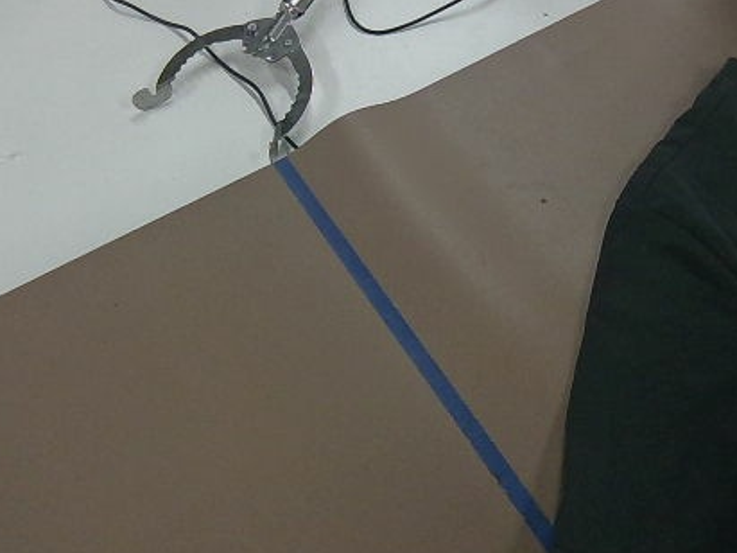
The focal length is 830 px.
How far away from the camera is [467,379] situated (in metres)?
0.450

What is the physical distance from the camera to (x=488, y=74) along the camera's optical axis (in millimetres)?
558

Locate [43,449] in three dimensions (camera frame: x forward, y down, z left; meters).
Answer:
(0.439, 0.090, 0.168)

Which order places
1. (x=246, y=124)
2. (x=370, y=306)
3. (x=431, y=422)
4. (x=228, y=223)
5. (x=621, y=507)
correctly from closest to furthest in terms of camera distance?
1. (x=621, y=507)
2. (x=431, y=422)
3. (x=370, y=306)
4. (x=228, y=223)
5. (x=246, y=124)

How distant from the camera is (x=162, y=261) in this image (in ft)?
1.618

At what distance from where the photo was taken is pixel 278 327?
470mm

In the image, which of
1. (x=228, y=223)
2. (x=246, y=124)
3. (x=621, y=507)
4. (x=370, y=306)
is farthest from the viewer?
(x=246, y=124)

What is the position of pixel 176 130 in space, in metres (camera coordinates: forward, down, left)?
(0.676, -0.119, 0.156)

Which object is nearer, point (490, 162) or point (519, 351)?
point (519, 351)

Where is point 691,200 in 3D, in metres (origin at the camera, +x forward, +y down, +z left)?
(0.490, -0.045, -0.191)

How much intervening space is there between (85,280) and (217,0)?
36.9 cm

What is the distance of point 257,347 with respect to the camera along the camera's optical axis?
0.464 meters

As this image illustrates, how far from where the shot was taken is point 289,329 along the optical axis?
0.469 meters

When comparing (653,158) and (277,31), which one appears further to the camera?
(277,31)

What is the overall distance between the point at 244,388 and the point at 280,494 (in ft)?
0.200

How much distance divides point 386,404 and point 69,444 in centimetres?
16.7

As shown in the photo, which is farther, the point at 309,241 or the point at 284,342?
the point at 309,241

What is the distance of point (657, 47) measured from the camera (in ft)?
1.860

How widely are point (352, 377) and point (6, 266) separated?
31.0 cm

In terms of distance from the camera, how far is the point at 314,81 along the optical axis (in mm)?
699

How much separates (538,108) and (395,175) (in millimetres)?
109

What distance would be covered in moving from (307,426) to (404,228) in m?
0.132

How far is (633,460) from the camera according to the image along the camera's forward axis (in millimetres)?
422
